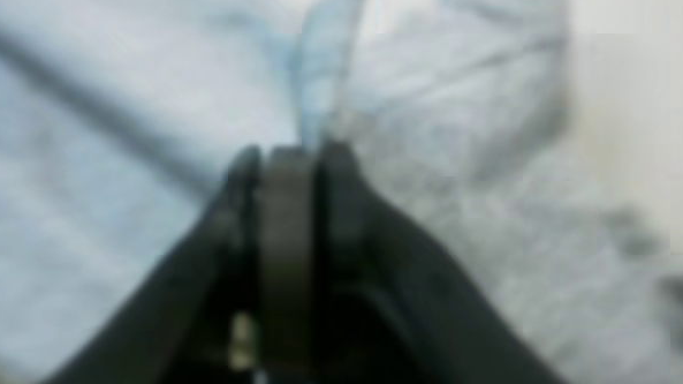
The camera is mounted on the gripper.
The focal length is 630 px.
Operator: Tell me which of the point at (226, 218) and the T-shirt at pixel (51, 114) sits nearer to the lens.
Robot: It's the point at (226, 218).
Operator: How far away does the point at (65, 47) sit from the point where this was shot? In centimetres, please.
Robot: About 23.5cm.
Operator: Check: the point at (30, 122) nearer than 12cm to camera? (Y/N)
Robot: N
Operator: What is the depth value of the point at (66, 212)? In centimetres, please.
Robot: Somewhere near 22.6cm.
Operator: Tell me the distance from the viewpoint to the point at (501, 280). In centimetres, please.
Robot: Roughly 16.1cm.
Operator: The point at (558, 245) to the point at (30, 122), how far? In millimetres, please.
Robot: They're about 194mm apart.
